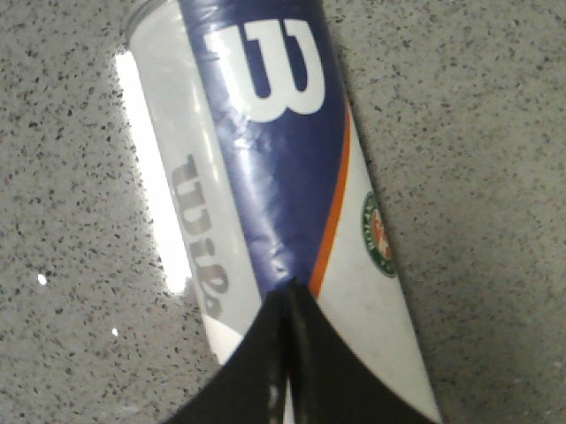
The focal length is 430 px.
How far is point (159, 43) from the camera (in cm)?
12.5
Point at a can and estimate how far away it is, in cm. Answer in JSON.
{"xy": [262, 158], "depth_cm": 11.7}
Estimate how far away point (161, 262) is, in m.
0.19
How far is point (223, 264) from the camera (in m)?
0.12
